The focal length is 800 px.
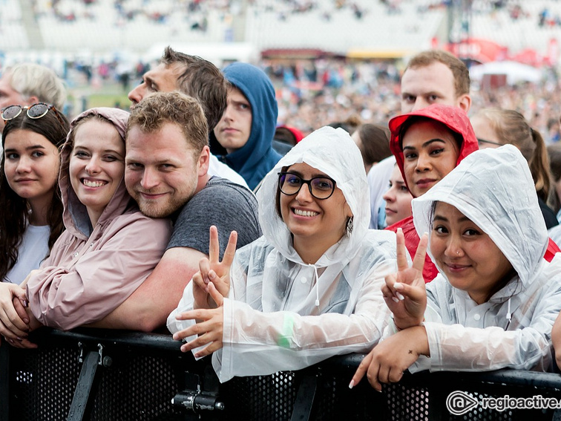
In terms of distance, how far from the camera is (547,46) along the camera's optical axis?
139ft

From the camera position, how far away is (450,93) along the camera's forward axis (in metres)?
4.44

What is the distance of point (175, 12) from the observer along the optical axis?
42.5 metres

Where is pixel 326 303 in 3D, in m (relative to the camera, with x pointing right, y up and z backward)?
(0.14, -0.28, -2.44)

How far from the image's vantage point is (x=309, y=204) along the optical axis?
8.09 feet

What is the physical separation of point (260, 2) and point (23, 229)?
4221cm

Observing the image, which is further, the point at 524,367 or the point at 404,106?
the point at 404,106

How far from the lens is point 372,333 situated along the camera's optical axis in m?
2.24

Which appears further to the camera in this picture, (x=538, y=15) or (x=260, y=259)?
(x=538, y=15)

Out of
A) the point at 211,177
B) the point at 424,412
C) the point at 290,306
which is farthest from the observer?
the point at 211,177

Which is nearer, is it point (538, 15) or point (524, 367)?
point (524, 367)

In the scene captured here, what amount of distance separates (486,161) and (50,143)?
1.97 m

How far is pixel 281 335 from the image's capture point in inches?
85.5

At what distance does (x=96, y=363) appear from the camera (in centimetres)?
248

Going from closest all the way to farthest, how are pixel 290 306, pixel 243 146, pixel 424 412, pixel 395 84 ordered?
pixel 424 412 → pixel 290 306 → pixel 243 146 → pixel 395 84

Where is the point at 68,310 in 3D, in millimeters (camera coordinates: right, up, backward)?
(-651, -308, -2459)

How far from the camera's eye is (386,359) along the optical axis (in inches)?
79.8

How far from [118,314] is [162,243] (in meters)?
0.32

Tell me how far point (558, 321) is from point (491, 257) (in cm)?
28

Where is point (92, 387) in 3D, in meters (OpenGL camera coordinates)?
(-0.58, -0.54, -2.45)

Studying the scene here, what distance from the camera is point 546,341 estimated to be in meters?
2.11

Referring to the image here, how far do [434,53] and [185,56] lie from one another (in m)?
1.54

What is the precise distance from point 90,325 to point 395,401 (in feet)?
3.34
